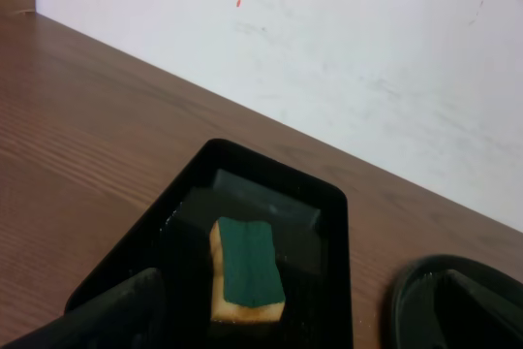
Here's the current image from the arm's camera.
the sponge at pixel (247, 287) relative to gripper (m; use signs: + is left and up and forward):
[+0.044, -0.127, +0.124]
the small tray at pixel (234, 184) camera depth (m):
0.394
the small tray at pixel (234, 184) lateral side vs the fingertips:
left
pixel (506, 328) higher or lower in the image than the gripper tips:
lower
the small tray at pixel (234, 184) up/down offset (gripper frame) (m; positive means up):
-0.111
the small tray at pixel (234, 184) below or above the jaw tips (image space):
above
